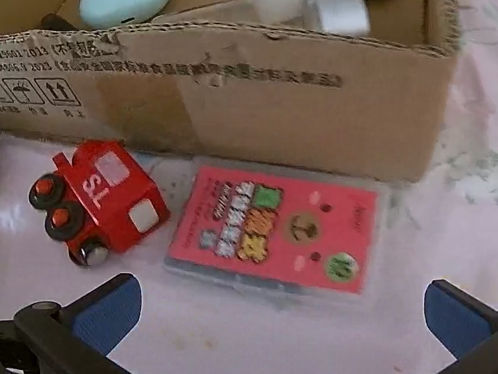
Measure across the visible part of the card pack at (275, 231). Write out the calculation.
Physical size ≈ 7.9 cm
Edges: (180, 219), (371, 245)
Size in the image = sqrt((371 - 180)^2 + (245 - 219)^2) = 193 px
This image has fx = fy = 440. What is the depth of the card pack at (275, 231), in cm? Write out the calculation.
Distance from the camera = focal length * physical size / size in the image = 440 * 7.9 / 193 = 18.0 cm
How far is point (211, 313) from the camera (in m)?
0.166
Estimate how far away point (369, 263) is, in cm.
17.2
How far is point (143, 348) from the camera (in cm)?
16.0
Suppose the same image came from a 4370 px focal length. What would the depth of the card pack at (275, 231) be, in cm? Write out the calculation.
Distance from the camera = focal length * physical size / size in the image = 4370 * 7.9 / 193 = 178.9 cm
